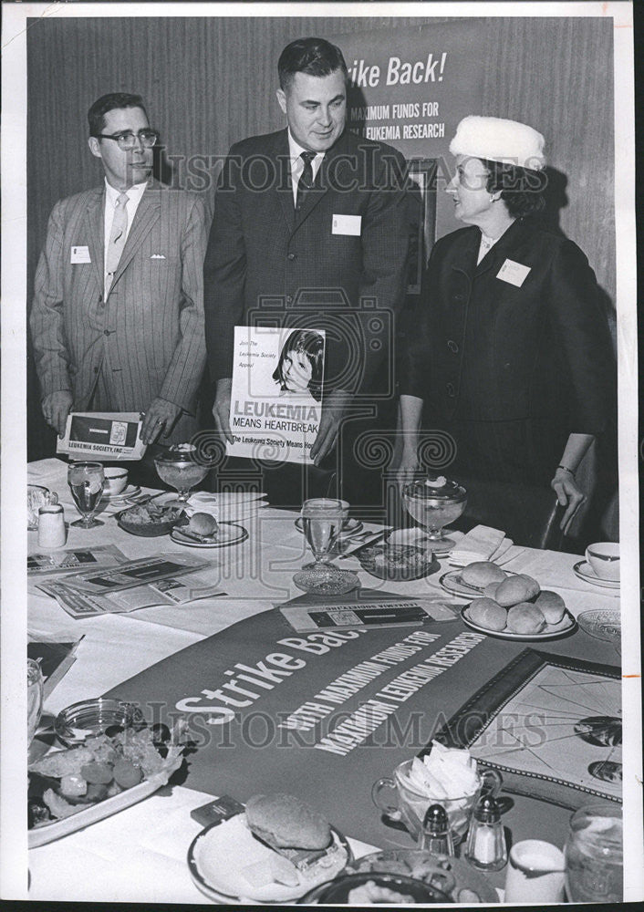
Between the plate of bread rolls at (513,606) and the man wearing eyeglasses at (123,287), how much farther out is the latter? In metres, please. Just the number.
1.02
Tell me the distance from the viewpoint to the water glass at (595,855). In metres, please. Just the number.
1.60
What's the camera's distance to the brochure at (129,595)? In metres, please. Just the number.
2.25
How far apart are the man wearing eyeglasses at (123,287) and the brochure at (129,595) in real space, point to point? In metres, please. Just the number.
1.15
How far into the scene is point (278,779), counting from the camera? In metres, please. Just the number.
1.77
